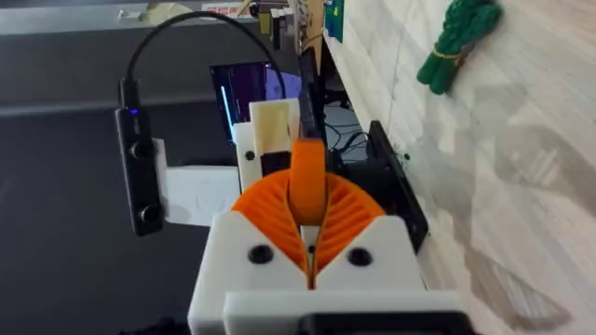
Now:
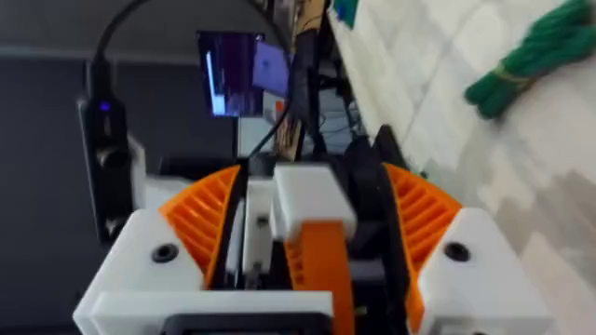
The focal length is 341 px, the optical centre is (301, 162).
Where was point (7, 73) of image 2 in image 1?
[46, 127]
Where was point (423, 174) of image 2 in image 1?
[406, 156]
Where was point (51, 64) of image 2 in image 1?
[83, 114]
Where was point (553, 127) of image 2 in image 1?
[484, 91]
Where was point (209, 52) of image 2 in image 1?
[223, 86]
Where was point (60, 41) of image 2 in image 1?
[89, 93]
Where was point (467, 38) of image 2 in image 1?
[420, 32]
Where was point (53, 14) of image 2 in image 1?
[82, 69]
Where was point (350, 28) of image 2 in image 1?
[340, 42]
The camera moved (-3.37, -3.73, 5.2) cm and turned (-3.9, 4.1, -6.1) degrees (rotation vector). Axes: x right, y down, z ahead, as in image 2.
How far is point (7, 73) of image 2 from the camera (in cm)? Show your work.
Same point in image 1: (46, 127)
Lens distortion: small
Corrected for the turn = (46, 127) rotated by (3.9, -4.1, 6.1) degrees = (9, 70)
Disparity in y = 70 - 73 = -3 px, too small to triangulate
Depth by eye ≈ 272.6 cm
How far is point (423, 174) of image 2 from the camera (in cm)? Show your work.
Same point in image 1: (406, 156)
Lens distortion: small
Corrected for the turn = (406, 156) rotated by (3.9, -4.1, 6.1) degrees = (381, 143)
Disparity in x = 381 - 423 = -42 px
Pixels from centre = 381 - 301 = 80 px
Depth = (focal length * move right - pixels from centre * move ahead) / disparity = (341 * (-3.37) - 80 * 5.2) / (-42) = (-1149.17 - 416) / (-42) = -1565.17 / (-42) = 37.3 cm
